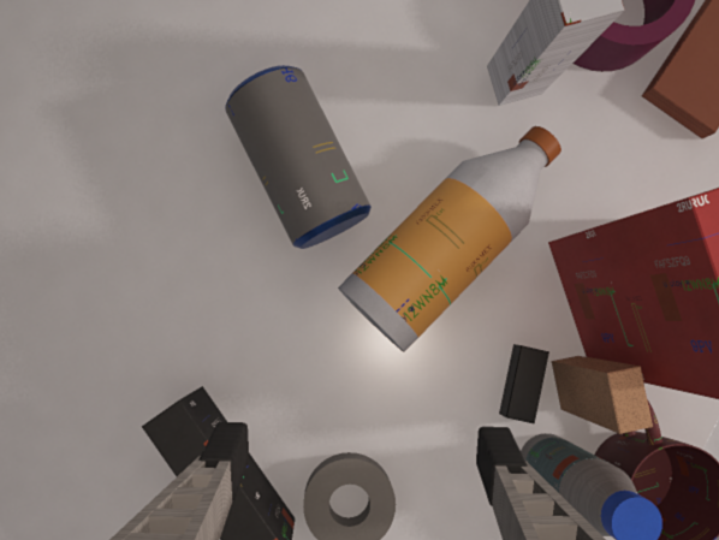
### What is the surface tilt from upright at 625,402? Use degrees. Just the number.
90

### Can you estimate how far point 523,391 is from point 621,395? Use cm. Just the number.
8

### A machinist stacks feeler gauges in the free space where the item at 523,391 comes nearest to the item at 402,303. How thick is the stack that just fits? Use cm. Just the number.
7

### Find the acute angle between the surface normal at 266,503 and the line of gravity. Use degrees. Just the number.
90

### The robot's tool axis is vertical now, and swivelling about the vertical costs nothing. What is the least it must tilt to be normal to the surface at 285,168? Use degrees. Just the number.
25

